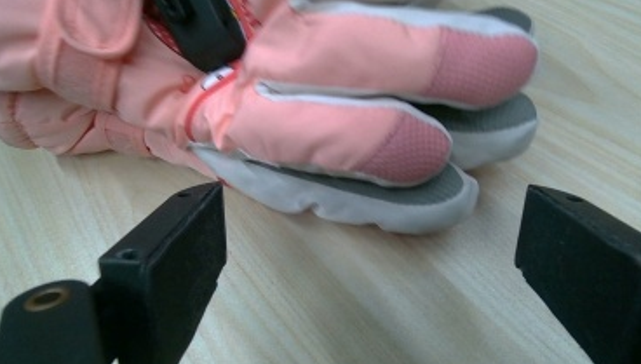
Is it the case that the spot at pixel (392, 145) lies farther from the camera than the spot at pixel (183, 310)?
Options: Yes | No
Yes
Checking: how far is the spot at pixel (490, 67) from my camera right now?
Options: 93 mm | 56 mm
93 mm
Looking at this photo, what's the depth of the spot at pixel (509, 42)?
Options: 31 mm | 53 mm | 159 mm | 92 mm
92 mm
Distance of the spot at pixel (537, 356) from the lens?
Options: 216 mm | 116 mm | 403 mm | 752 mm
116 mm
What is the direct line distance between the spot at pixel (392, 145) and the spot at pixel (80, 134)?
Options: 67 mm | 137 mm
137 mm
